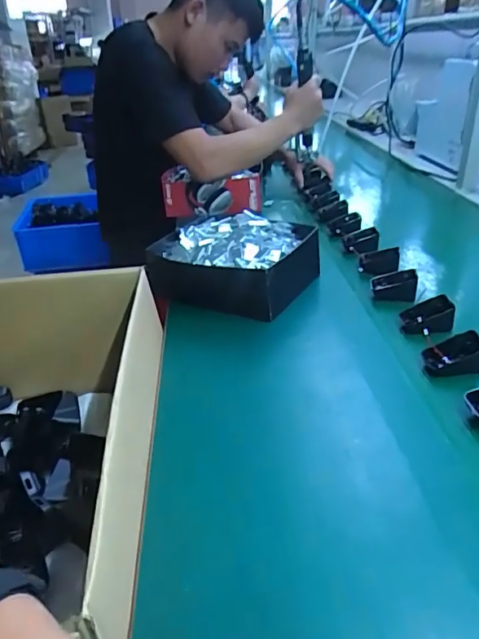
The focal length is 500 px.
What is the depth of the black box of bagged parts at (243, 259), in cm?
81.5
